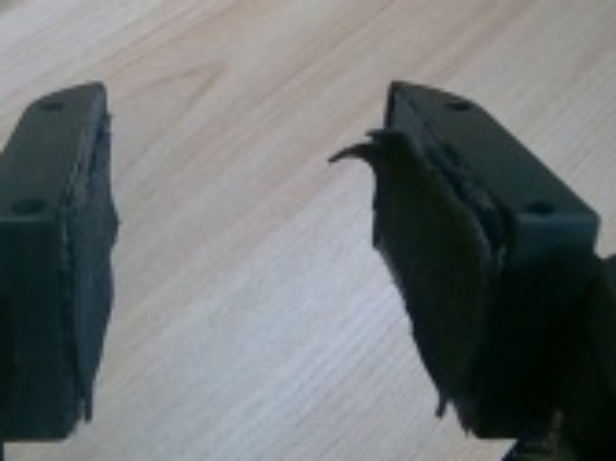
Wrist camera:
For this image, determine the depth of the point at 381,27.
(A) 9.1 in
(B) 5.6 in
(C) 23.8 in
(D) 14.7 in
(A) 9.1 in

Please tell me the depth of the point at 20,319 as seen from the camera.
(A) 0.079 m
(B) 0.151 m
(A) 0.079 m

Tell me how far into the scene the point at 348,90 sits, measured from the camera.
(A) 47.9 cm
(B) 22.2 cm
(B) 22.2 cm

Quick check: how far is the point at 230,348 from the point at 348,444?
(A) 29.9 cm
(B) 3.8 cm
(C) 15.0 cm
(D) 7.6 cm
(B) 3.8 cm

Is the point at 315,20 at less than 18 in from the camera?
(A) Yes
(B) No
(A) Yes

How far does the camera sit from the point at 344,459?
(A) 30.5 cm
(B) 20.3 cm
(B) 20.3 cm

